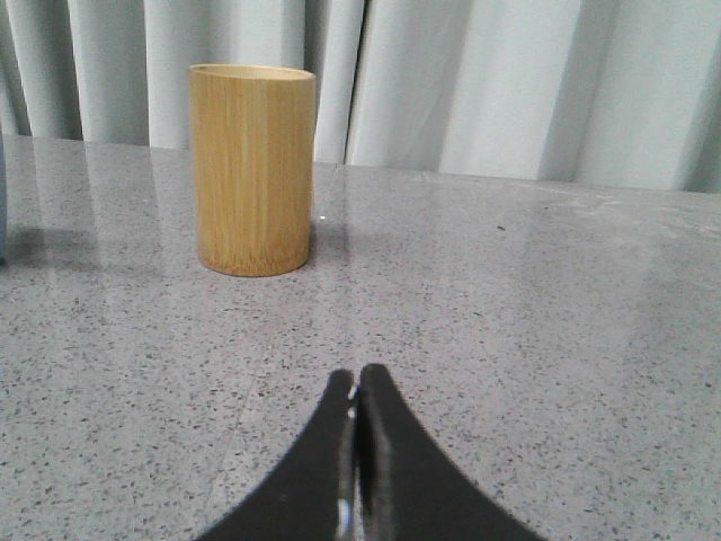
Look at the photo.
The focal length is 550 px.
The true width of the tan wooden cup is 7.5 cm.
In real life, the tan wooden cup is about 14.2 cm long.
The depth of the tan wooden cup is 32.7 cm.
